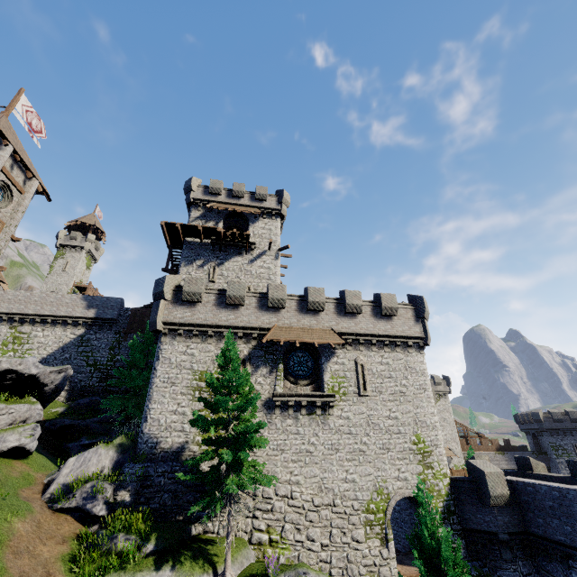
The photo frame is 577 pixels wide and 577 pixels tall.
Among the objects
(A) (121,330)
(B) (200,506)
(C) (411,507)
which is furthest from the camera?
(A) (121,330)

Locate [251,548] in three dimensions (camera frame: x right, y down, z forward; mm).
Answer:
(-1852, 13192, 14633)

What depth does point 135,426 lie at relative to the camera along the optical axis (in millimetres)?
23844

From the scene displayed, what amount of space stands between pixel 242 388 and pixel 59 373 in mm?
15261

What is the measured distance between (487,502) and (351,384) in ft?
33.1

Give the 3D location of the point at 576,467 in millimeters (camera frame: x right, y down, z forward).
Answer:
(18393, 11427, 18422)

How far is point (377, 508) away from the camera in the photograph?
17281 millimetres

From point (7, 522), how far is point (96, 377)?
19780 millimetres

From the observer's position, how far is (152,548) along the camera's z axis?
12312 mm

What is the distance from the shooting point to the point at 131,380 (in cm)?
2527

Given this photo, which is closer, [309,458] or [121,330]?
[309,458]

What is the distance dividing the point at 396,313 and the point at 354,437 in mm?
9680

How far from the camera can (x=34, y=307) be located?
30516mm

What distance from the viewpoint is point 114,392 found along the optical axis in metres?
28.9

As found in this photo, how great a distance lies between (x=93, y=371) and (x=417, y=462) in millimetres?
30328

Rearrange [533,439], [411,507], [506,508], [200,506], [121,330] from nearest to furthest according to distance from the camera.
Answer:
1. [200,506]
2. [506,508]
3. [411,507]
4. [121,330]
5. [533,439]

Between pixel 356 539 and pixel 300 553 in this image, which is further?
pixel 356 539

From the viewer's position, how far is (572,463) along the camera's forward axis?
1867cm

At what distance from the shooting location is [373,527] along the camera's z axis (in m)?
16.8

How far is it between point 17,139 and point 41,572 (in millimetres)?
30530

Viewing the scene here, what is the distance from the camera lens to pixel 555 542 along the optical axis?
611 inches

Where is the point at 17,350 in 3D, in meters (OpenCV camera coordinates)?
(-27.16, 6.19, 28.92)

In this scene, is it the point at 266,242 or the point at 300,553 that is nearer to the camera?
the point at 300,553
